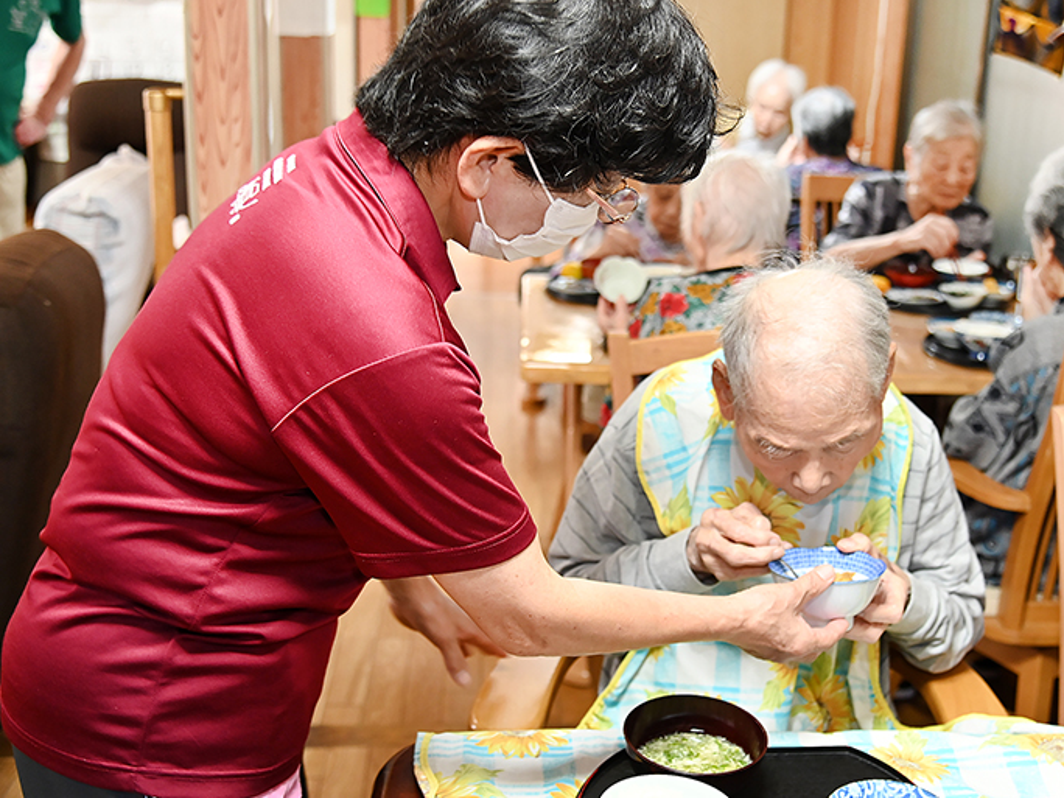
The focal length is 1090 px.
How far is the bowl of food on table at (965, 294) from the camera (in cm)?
312.7
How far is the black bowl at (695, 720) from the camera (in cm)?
114.6
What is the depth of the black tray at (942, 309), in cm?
309.0
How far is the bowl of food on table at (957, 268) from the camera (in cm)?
347.1
